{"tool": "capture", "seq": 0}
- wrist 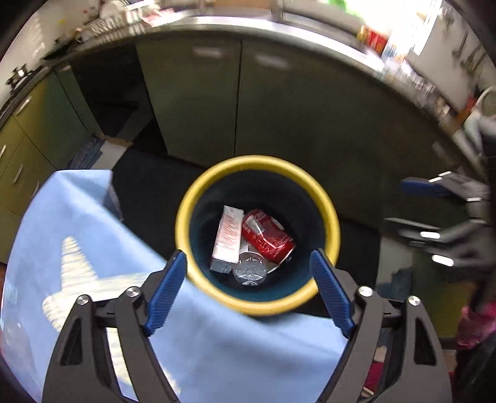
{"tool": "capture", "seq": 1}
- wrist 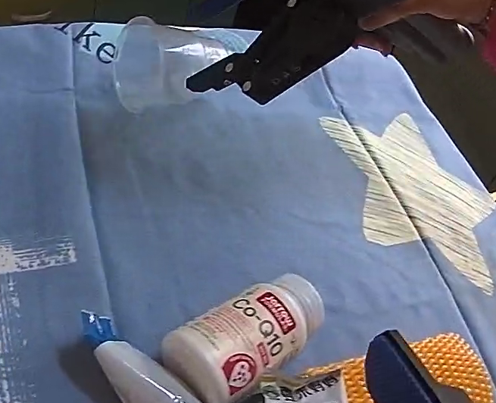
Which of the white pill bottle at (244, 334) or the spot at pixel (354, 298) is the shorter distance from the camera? The white pill bottle at (244, 334)
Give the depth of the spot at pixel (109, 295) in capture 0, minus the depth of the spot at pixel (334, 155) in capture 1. -26 centimetres
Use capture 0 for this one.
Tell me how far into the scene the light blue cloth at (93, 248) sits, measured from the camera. About 17 centimetres
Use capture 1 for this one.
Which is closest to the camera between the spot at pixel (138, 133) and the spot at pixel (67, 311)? The spot at pixel (67, 311)
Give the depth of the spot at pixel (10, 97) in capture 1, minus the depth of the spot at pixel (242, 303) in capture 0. 11 centimetres
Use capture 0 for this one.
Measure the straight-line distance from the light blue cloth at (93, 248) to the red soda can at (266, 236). About 28 centimetres
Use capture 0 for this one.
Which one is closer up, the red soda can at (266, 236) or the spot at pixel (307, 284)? The spot at pixel (307, 284)
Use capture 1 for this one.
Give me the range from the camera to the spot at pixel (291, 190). About 36 centimetres
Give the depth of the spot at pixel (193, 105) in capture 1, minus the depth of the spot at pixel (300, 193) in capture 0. 8 centimetres
